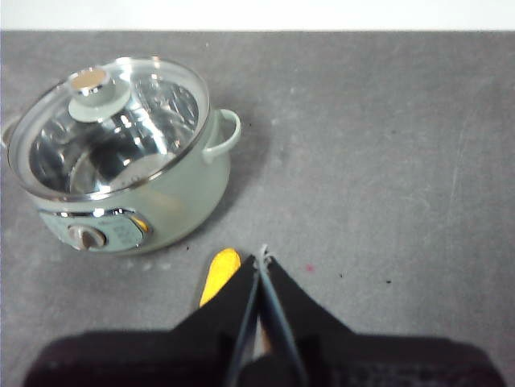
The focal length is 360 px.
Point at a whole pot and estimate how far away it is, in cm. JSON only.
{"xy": [118, 156], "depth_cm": 53.0}
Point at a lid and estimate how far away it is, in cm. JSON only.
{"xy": [70, 128], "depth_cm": 48.7}
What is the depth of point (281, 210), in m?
0.49
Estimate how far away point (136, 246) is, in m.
0.42
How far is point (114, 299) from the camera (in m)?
0.44
